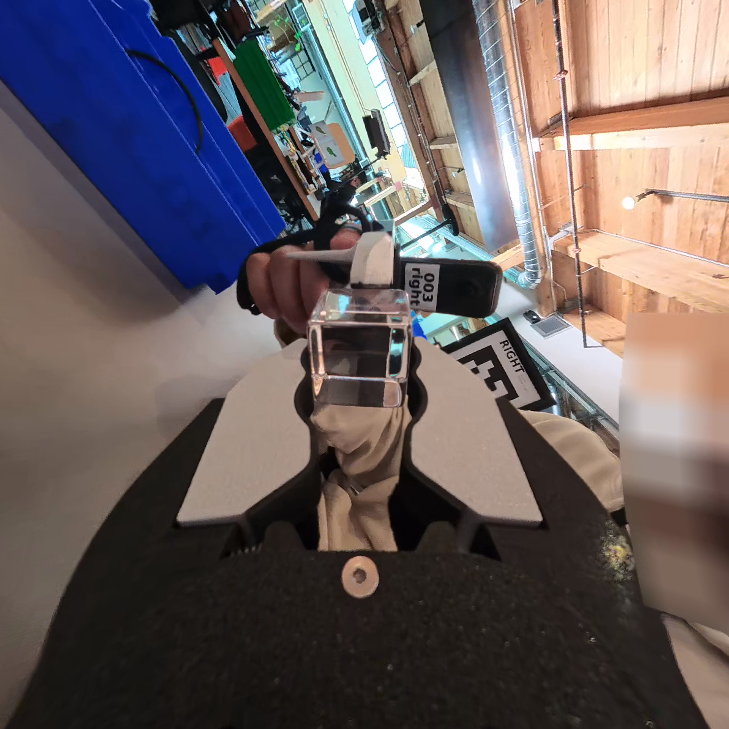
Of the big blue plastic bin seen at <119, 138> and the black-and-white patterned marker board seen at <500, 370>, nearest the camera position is the big blue plastic bin.
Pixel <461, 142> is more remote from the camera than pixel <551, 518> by 3.63 m.
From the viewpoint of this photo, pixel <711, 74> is 2.09 m away.
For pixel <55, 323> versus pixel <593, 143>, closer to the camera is pixel <55, 323>.
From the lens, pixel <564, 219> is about 4.00 m away.
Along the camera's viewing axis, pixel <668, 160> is 2.60 m out.
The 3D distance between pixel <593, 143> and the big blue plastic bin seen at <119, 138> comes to 3.83 m.
